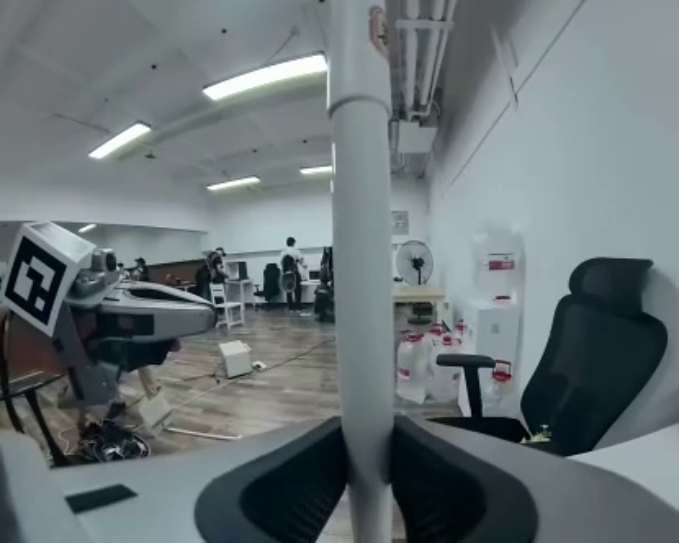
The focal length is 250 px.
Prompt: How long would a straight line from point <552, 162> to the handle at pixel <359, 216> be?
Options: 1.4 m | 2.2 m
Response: 1.4 m

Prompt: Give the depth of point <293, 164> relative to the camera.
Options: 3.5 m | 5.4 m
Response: 5.4 m

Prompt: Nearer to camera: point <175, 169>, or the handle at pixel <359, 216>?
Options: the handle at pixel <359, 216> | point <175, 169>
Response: the handle at pixel <359, 216>

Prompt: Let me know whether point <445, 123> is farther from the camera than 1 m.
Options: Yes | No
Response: Yes

